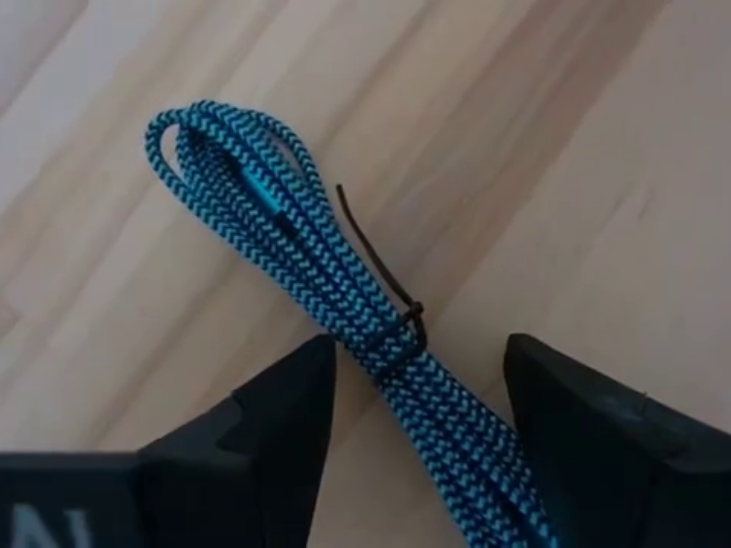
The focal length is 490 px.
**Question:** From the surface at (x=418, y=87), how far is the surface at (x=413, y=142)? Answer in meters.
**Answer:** 0.013 m

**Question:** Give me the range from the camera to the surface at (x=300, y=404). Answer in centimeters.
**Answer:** 7.5 cm

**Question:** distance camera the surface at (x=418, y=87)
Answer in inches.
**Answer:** 4.2 in

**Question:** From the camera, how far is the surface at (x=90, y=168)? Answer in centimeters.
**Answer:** 11.9 cm

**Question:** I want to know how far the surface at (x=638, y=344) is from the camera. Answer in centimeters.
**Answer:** 9.2 cm

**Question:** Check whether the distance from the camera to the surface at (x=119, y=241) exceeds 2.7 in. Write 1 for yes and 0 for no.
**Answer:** 1

